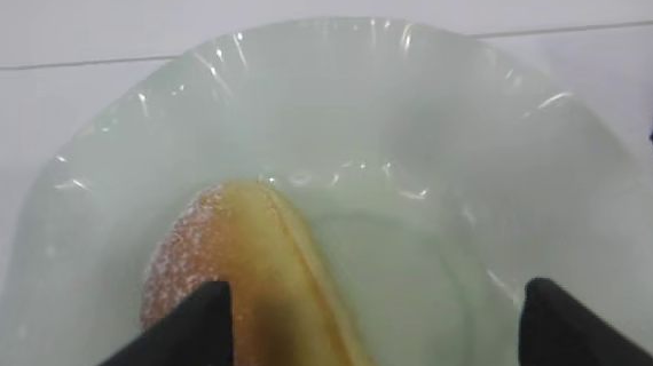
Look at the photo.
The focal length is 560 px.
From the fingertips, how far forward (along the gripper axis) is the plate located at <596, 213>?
3.6 in
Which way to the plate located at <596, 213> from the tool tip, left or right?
Right
